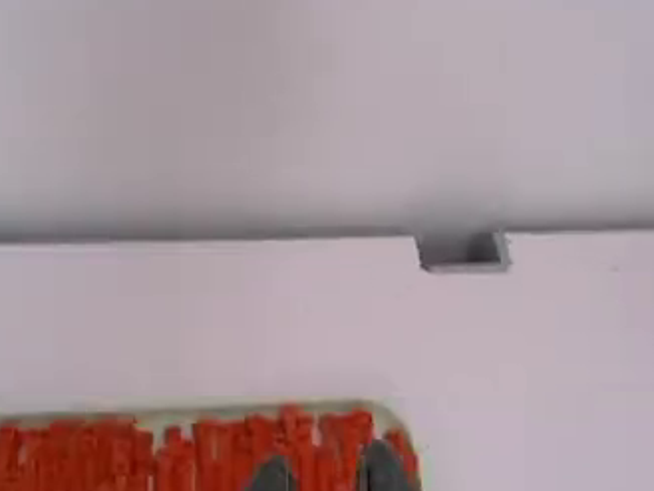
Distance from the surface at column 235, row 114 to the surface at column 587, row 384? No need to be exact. 0.28 m
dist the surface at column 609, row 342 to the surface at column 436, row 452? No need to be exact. 0.15 m
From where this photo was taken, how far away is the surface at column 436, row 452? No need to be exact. 0.46 m
